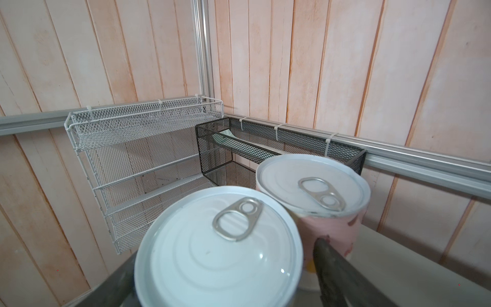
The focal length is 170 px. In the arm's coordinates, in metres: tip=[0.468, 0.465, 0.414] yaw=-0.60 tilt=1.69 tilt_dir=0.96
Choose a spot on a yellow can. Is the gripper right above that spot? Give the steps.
Yellow can: at (217, 247)
Spot straight below the gripper: (231, 247)
Gap right in the picture ≈ -0.006 m
Gap up in the picture ≈ -0.013 m
Picture right, in the arm's axes = (cos(yaw), sin(yaw)) = (cos(-0.60), sin(-0.60)) = (0.825, -0.565)
Picture up, in the arm's axes = (-sin(yaw), cos(yaw)) = (0.565, 0.825)
Move = gap right * picture right + gap up * picture up = -0.006 * (0.825, -0.565) + (-0.013) * (0.565, 0.825) = (-0.012, -0.007) m
New position = tip + move = (0.468, 0.465) + (-0.012, -0.007) = (0.456, 0.458) m
Distance to move = sqrt((-0.012)^2 + (-0.007)^2) = 0.014 m
Lined up (within 0.02 m)? 0.014 < 0.02, so yes
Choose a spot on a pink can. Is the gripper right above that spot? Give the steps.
Pink can: at (332, 226)
Spot straight below the gripper: (231, 247)
Gap right in the picture ≈ 0.056 m
Gap up in the picture ≈ 0.003 m
Picture right, in the arm's axes = (cos(yaw), sin(yaw)) = (cos(-0.60), sin(-0.60)) = (0.825, -0.565)
Picture up, in the arm's axes = (-sin(yaw), cos(yaw)) = (0.565, 0.825)
Move = gap right * picture right + gap up * picture up = 0.056 * (0.825, -0.565) + 0.003 * (0.565, 0.825) = (0.048, -0.029) m
New position = tip + move = (0.468, 0.465) + (0.048, -0.029) = (0.516, 0.436) m
Distance to move = sqrt(0.048^2 + (-0.029)^2) = 0.056 m
Lined up (within 0.02 m)? 0.056 >= 0.02, so no
